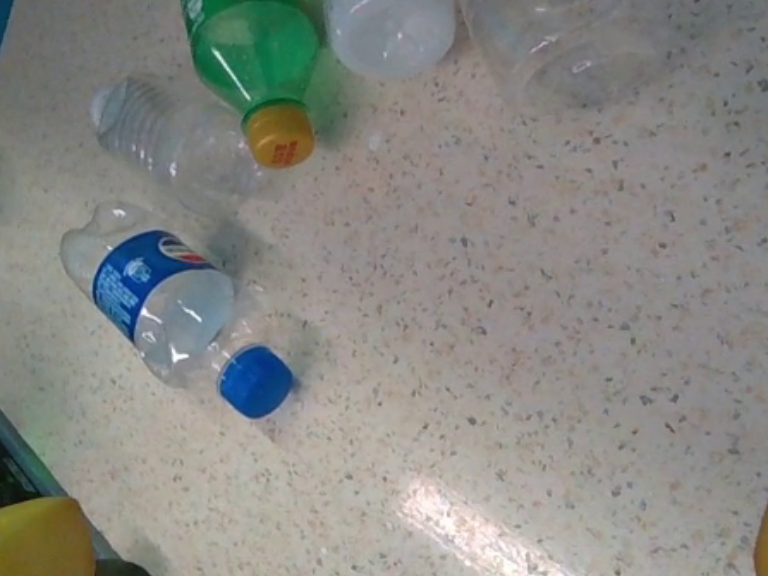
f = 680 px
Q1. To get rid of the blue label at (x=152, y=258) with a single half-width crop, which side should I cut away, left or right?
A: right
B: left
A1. B

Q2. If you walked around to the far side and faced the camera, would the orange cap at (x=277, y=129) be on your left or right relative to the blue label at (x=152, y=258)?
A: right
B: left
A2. B

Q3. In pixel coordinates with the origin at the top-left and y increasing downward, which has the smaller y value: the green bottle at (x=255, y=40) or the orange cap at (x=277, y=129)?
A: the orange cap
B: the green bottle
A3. B

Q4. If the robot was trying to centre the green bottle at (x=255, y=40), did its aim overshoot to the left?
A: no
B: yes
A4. A

